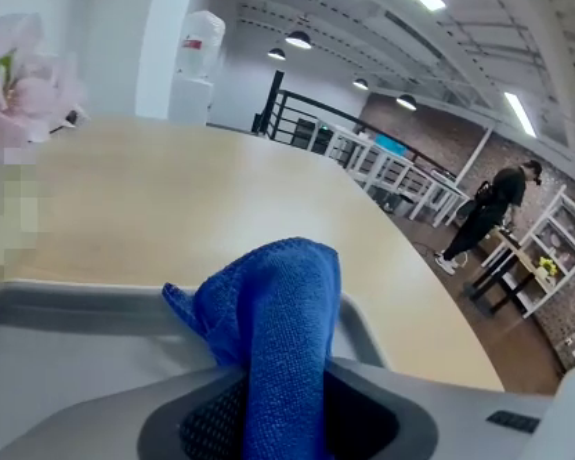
**How far from the camera would you say the blue microfibre cloth at (286, 362) is?**
roughly 3.1in

**Pixel (268, 217) — depth?**
roughly 10.1in

**So how far away from us is pixel (318, 142) in this picture?**
roughly 131.9in

**What is the depth separation between pixel (282, 393) and pixel (437, 123), the farther of the two?**
roughly 167.5in

**From this vantage point, how far off is pixel (423, 221)?**
roughly 135.1in

